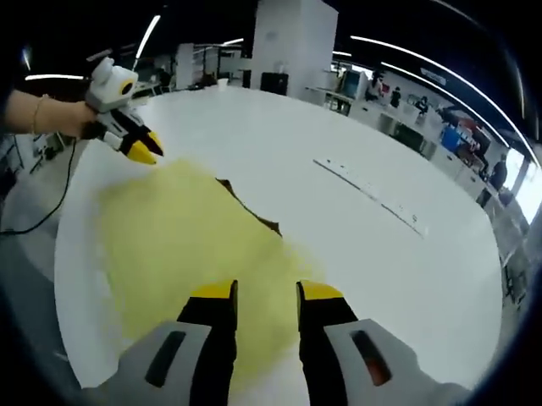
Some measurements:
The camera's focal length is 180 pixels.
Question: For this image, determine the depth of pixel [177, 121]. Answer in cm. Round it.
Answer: 56 centimeters or so.

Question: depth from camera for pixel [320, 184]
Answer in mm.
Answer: Pixel [320, 184] sits about 317 millimeters away.

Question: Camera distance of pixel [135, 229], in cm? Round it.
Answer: Approximately 20 centimeters.

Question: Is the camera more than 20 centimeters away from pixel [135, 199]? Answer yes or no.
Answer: Yes.

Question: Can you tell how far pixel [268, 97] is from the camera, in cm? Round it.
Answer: I'd say 94 centimeters.

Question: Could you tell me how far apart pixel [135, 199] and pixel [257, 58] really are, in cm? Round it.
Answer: Around 334 centimeters, point to point.

